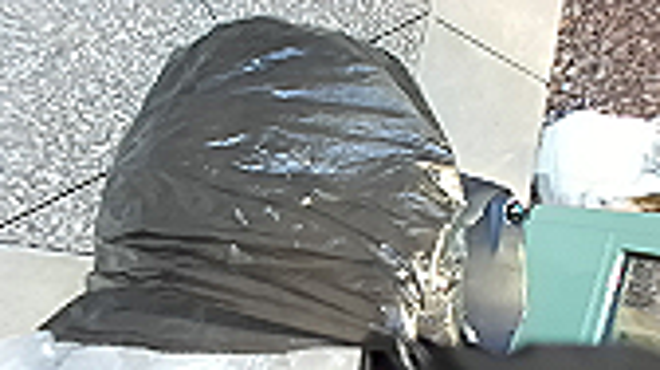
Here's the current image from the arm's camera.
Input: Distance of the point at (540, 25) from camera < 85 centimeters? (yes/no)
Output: No.
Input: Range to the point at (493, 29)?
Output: 114.6 centimeters.
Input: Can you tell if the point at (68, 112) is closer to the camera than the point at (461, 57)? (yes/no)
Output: Yes.
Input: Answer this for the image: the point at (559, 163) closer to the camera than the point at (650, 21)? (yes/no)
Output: Yes.
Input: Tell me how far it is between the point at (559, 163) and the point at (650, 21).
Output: 102.9 centimeters.
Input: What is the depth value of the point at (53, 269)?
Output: 66.1 centimeters.
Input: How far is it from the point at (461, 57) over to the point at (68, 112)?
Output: 102.1 centimeters.
